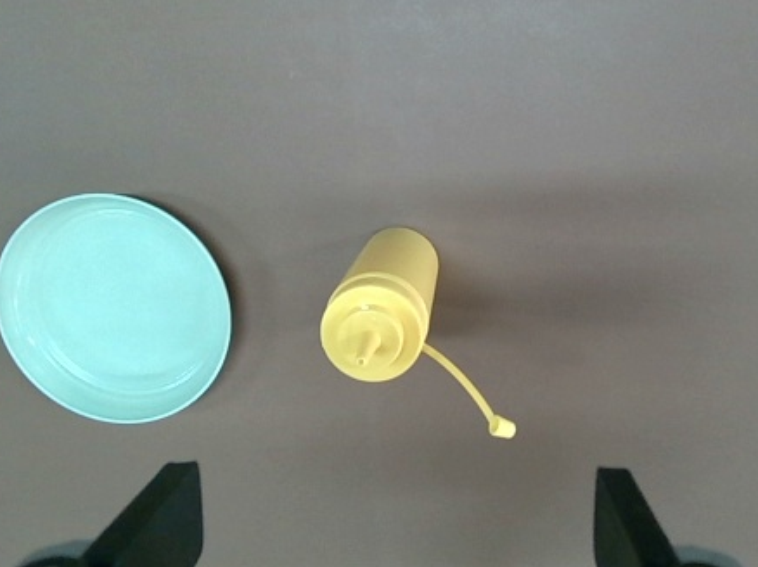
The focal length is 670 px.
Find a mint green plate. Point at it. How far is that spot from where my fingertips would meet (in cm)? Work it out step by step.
Where the fingertips would meet: at (405, 482), depth ≈ 16.4 cm
Mint green plate: at (111, 299), depth ≈ 56.5 cm
Forward = object depth - fingertip depth = 56.5 - 16.4 = 40.1 cm
Right of the fingertips ≈ -27.6 cm
Down from the fingertips ≈ -0.7 cm
Distance = sqrt(forward^2 + right^2 + down^2) = sqrt(40.1^2 + (-27.6)^2 + (-0.7)^2) = 48.7 cm
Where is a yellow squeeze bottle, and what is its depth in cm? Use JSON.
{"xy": [381, 305], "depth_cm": 39.1}
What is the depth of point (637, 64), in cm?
51.4
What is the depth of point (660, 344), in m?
0.563
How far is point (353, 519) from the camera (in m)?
0.611
